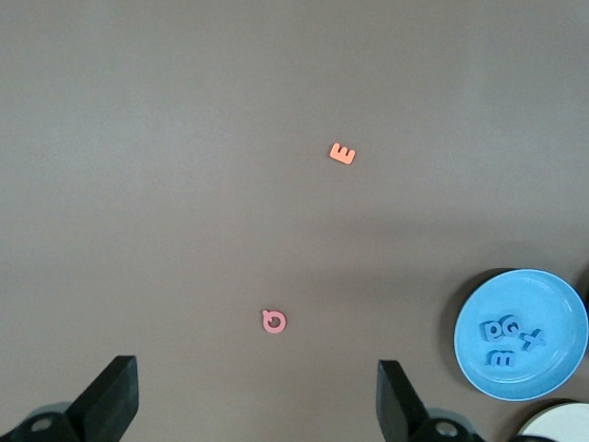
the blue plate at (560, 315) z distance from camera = 61.0 cm
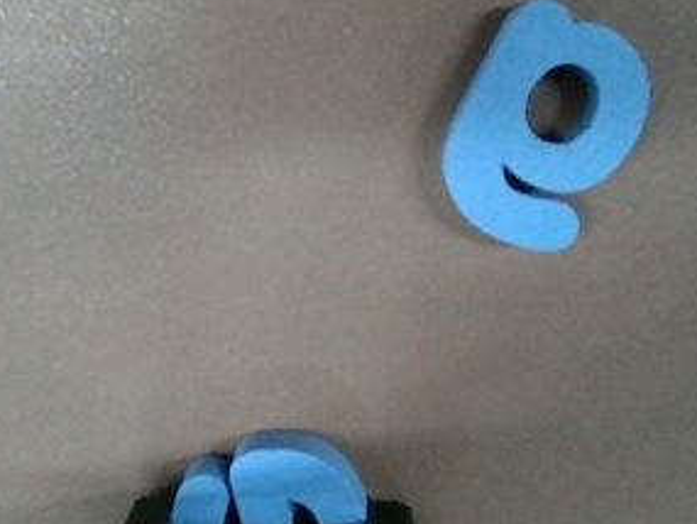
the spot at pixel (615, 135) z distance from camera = 13.5 cm
